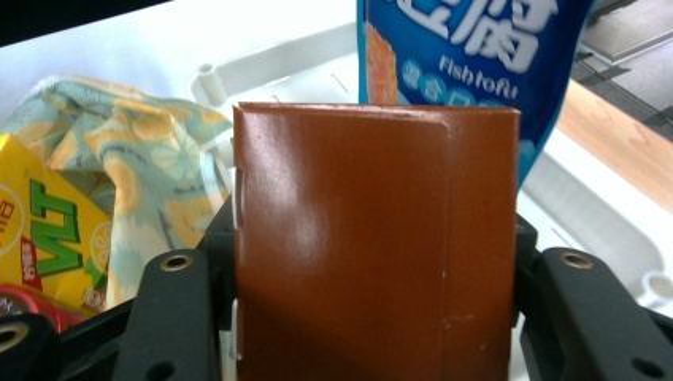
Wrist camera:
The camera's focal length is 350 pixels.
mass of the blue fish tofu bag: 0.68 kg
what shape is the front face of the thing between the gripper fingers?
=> it's roughly a square with straight edges.
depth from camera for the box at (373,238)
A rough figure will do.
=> about 7 cm
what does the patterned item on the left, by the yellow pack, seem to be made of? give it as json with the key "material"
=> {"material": "fabric"}
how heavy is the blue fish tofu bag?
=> the blue fish tofu bag has a mass of 0.68 kg.
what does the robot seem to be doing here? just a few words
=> picking up a brown box
